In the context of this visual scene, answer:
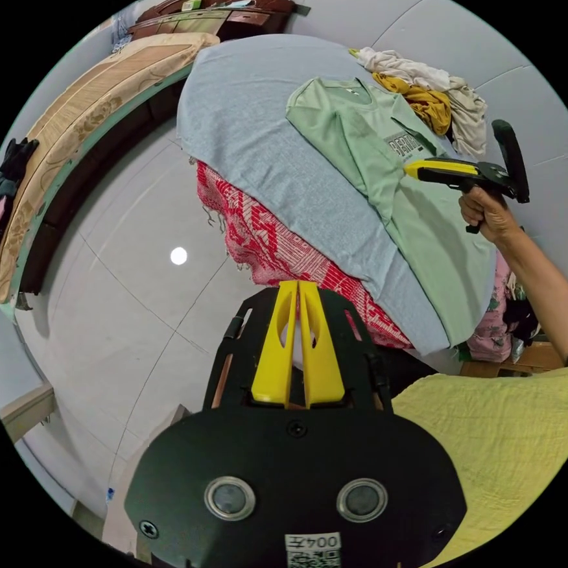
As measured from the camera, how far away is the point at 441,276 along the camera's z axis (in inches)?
12.12

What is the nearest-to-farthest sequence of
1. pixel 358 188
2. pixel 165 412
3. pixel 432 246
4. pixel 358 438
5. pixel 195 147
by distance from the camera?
1. pixel 358 438
2. pixel 195 147
3. pixel 358 188
4. pixel 432 246
5. pixel 165 412

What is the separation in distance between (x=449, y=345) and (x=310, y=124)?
22.18 inches

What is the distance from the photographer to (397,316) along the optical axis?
0.867 feet

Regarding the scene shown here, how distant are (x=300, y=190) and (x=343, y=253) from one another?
0.355 feet

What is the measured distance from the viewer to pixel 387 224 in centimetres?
26.9

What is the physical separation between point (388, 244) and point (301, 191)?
0.540 feet

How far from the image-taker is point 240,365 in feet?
0.232

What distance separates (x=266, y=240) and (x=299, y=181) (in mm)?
103

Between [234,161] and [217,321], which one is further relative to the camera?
[217,321]

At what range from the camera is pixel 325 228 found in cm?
24.2

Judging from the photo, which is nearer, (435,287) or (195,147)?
(195,147)

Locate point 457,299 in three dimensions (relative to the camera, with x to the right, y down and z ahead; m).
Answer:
(0.430, 0.038, 0.325)

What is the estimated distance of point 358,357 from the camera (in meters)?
0.071

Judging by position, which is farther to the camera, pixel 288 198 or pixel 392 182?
pixel 392 182

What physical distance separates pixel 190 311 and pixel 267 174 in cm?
91.4

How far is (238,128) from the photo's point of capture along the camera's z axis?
0.221 meters

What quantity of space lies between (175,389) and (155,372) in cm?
15.3

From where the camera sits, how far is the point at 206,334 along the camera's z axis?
947 millimetres

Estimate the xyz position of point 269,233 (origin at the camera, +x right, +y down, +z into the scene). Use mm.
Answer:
(-19, -64, 224)

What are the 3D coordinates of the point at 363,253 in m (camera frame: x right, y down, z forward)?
(0.117, -0.046, 0.253)

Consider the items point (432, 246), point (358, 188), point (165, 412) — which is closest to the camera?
point (358, 188)

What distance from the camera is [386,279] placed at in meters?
0.262
